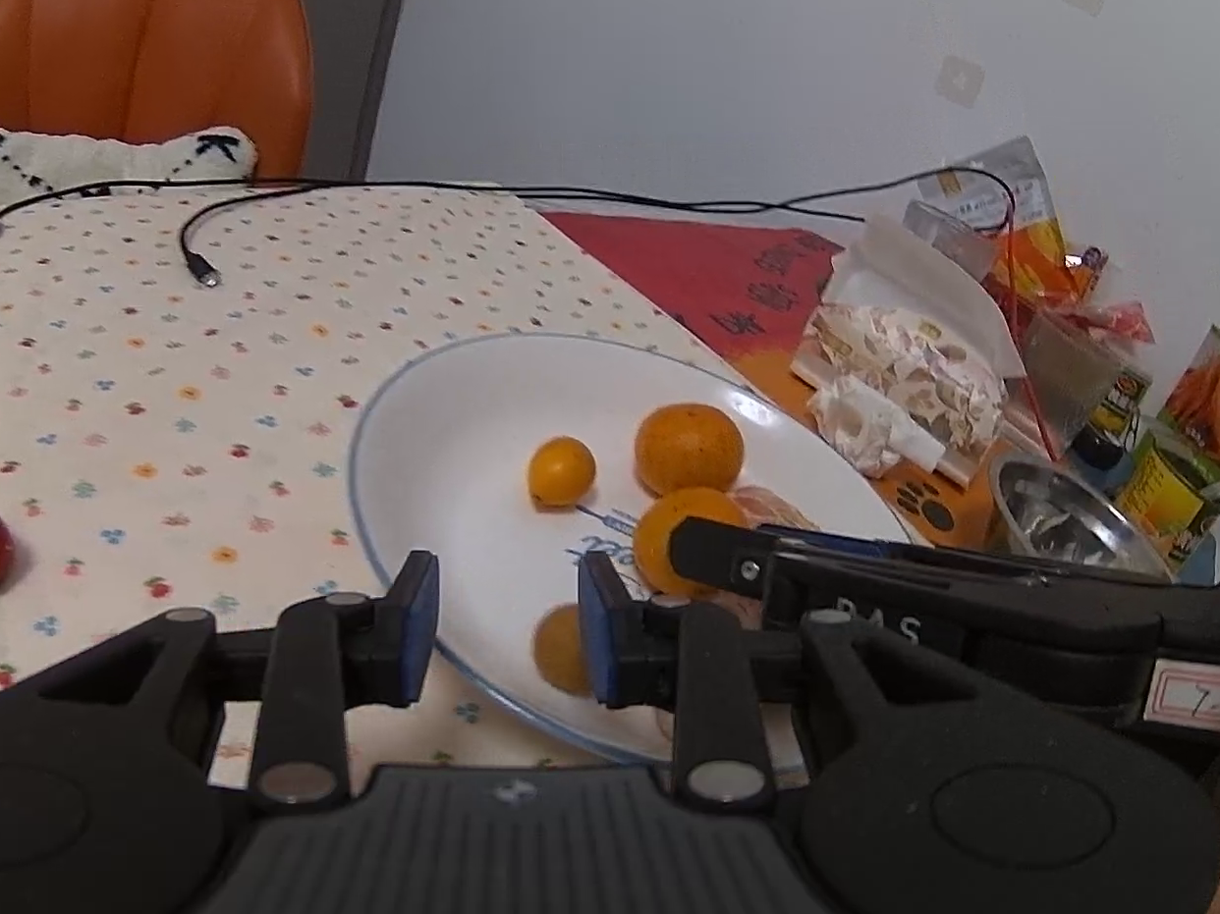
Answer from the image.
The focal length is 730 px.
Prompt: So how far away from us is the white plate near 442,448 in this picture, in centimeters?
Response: I'd estimate 25.7 cm.

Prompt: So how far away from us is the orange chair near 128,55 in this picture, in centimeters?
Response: I'd estimate 71.2 cm.

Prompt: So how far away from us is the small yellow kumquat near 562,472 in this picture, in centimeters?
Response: I'd estimate 26.0 cm.

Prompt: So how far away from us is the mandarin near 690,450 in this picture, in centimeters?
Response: I'd estimate 27.1 cm.

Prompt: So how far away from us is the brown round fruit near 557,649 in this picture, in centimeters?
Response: I'd estimate 19.7 cm.

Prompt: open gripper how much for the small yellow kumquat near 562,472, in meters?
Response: Close to 0.025 m.

